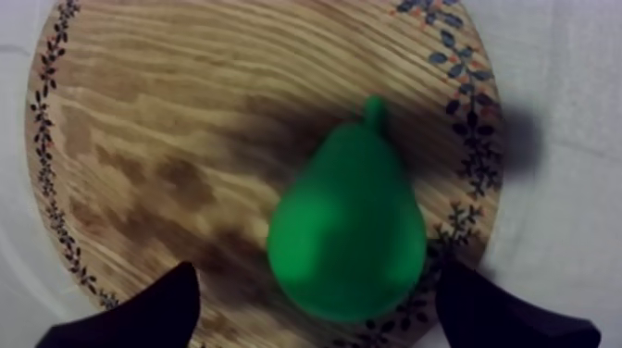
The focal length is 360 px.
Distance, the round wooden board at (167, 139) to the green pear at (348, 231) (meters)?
0.130 m
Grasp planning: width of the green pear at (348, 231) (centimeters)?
6.4 cm
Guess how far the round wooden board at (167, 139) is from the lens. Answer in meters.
0.202 m
